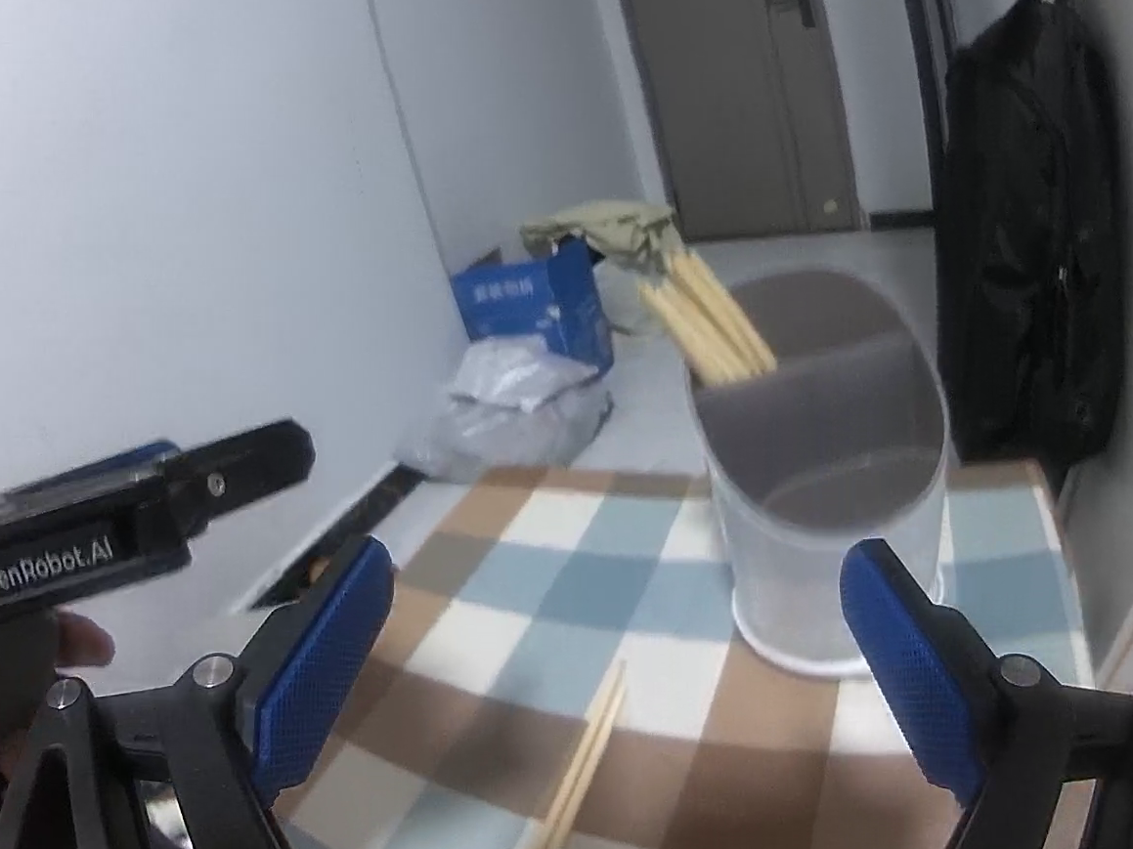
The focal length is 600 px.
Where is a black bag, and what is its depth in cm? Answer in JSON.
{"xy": [1031, 312], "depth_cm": 41.2}
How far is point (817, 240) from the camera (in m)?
2.360
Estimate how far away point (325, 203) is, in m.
1.131
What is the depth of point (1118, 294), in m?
0.378
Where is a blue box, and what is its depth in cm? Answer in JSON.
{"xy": [553, 299], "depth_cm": 142.6}
